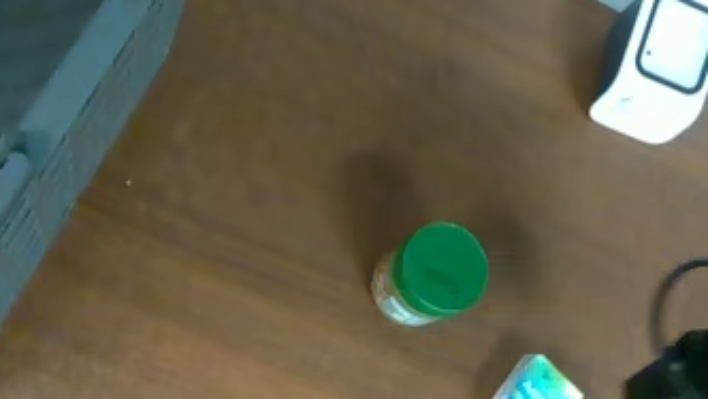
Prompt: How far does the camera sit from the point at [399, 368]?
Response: 21.9 in

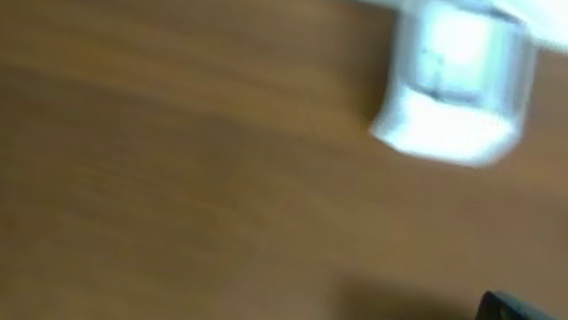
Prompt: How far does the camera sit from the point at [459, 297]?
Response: 21.1 in

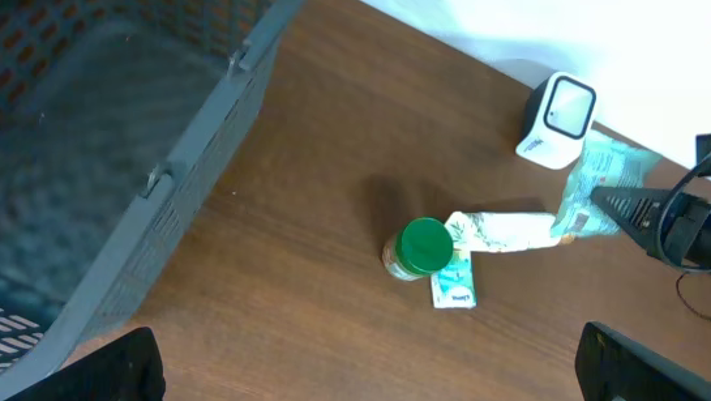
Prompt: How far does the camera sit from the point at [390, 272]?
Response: 22.1 in

